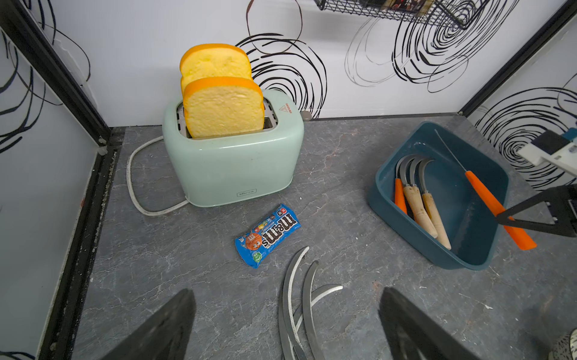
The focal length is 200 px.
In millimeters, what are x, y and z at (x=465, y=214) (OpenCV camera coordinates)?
(445, 77, 502)

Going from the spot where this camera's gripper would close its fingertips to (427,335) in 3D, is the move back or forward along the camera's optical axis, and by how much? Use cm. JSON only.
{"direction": "back", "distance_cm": 3.2}

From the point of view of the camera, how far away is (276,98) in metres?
0.361

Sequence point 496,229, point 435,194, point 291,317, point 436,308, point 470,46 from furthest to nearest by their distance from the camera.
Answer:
point 470,46 → point 435,194 → point 496,229 → point 436,308 → point 291,317

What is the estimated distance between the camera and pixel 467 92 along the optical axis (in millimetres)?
716

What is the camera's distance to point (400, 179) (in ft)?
1.688

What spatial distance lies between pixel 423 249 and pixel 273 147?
0.358 metres

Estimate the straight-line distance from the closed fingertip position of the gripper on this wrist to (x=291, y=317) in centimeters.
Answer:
28.2

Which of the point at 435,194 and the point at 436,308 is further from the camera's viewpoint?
the point at 435,194

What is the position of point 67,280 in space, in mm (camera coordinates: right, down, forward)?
(-378, 160, 347)

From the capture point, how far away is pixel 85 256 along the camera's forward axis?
1.152ft

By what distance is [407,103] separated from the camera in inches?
27.24

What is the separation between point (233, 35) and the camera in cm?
42.7

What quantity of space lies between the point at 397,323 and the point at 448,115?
93.4 centimetres

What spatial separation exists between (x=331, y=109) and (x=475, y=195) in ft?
1.473

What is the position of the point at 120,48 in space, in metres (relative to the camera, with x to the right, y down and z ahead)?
(-0.328, -0.247, 0.398)

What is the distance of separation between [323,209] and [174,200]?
31.2 centimetres

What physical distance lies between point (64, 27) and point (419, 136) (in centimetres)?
82.4

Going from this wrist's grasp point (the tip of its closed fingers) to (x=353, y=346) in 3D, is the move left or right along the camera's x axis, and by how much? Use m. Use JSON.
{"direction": "right", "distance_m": 0.108}

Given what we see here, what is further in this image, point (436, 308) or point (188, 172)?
point (436, 308)

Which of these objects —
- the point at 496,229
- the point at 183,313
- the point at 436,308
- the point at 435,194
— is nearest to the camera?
the point at 183,313

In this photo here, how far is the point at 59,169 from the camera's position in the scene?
37.6cm

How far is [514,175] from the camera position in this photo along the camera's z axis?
62.2 cm

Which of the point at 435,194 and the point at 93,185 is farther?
the point at 435,194

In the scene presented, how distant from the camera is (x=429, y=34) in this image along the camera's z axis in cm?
52.7

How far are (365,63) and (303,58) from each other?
0.601 ft

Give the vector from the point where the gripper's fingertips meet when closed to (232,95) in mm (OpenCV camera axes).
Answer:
(-67, -149, 153)
